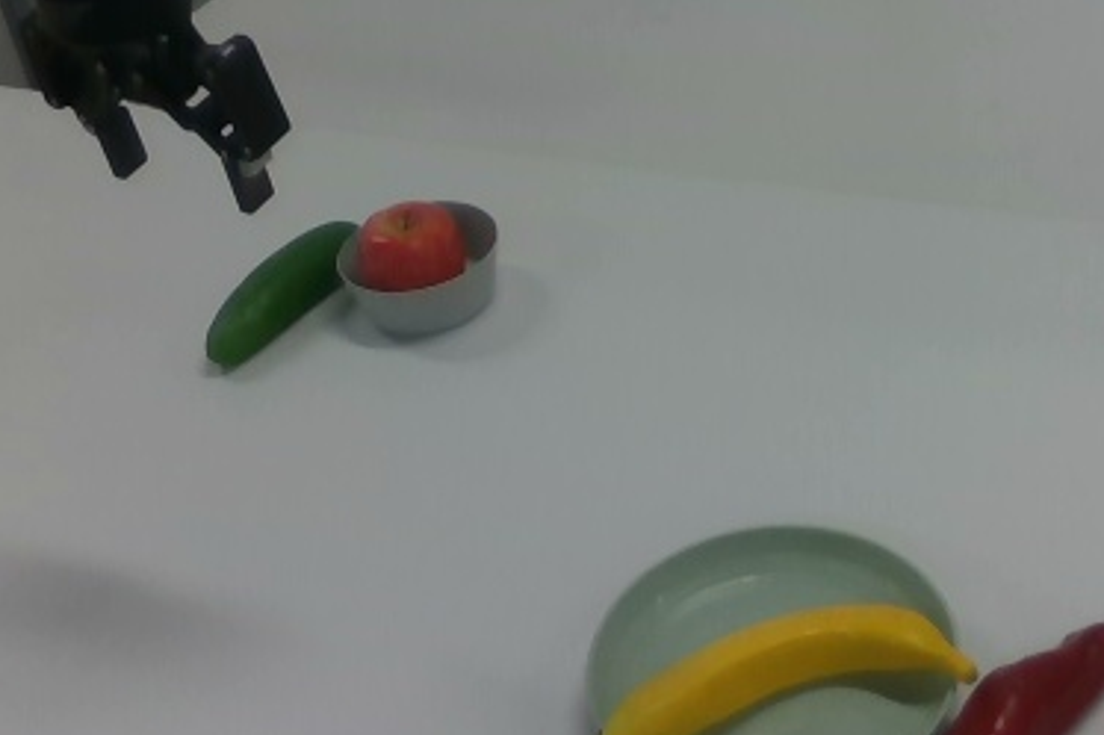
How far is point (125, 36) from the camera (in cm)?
88.2
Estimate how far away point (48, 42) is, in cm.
95.0
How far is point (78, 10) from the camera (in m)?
0.870
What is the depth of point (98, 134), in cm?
98.1
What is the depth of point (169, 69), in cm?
90.8
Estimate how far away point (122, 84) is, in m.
0.937
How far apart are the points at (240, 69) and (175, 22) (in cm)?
4.0
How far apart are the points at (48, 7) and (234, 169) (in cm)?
12.5
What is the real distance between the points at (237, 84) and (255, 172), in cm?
6.3
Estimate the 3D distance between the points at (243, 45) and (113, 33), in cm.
6.3
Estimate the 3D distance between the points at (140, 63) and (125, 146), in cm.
9.6
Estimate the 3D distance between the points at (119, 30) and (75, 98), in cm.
11.4
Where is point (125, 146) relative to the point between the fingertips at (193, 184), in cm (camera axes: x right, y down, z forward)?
-4.0, -2.2, 0.9
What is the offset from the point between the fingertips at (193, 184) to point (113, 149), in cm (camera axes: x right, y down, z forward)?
-4.5, -2.0, 0.2
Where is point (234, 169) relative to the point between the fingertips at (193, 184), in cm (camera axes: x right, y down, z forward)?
3.3, -0.6, -4.8
